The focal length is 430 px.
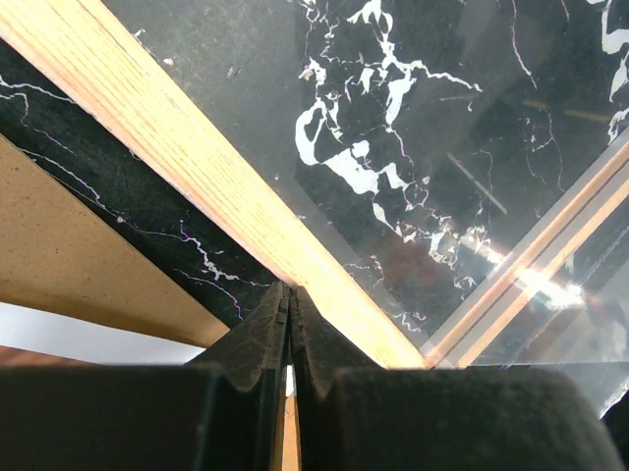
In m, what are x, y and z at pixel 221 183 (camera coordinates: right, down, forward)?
(-0.027, -0.015, 0.124)

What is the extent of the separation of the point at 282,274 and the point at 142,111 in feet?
0.228

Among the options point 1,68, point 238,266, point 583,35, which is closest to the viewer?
point 1,68

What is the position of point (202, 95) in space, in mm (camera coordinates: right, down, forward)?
(-32, -40, 120)

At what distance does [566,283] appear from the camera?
1.051 ft

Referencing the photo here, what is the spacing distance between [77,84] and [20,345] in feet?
0.255

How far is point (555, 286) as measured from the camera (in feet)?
1.025

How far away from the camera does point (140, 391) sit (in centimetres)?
3.2

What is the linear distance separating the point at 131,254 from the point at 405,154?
112 millimetres

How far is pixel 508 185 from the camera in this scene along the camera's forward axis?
0.228m

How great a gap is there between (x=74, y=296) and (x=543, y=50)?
0.213 m

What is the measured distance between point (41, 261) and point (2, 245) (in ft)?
0.034

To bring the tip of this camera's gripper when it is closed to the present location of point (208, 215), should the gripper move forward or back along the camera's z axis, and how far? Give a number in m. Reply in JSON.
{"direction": "back", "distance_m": 0.023}

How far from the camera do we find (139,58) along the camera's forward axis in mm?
102

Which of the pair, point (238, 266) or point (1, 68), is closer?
point (1, 68)

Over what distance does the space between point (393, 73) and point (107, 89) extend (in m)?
0.098

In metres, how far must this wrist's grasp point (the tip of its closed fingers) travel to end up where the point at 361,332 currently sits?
0.054

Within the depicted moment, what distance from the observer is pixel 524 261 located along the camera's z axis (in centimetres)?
27.4

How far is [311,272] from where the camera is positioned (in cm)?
15.4

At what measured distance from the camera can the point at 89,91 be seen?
0.318 ft

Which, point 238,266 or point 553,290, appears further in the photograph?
point 553,290

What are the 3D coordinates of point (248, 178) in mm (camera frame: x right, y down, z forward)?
(-21, -18, 131)

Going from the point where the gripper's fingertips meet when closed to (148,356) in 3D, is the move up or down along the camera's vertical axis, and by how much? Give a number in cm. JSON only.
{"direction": "down", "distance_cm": 2.3}

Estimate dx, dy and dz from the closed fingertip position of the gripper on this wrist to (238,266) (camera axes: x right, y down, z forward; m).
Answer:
(-0.018, -0.008, 0.004)

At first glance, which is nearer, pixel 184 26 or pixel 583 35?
pixel 184 26

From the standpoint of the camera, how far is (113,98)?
0.329 feet

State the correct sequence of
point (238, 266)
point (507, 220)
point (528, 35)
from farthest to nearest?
1. point (507, 220)
2. point (528, 35)
3. point (238, 266)
